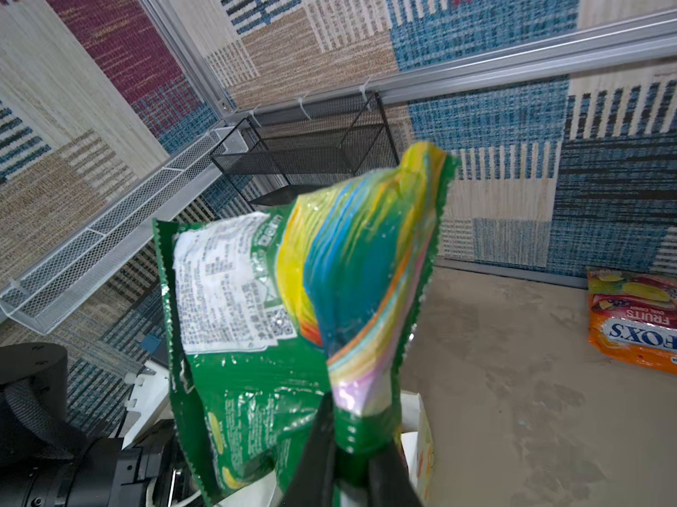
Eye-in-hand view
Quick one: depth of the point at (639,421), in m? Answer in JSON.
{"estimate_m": 0.361}
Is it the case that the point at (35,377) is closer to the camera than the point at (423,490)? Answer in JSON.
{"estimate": true}
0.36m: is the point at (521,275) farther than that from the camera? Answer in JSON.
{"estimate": true}
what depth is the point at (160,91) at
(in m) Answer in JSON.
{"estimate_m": 0.575}
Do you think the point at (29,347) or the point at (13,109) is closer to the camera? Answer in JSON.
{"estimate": "point at (29,347)"}
